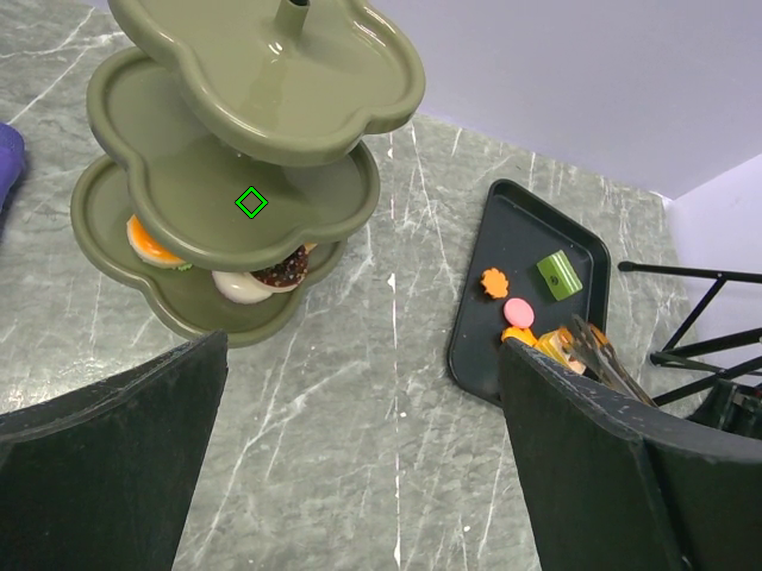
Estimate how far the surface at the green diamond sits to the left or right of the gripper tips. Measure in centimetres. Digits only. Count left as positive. +10
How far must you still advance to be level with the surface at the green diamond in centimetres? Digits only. 21
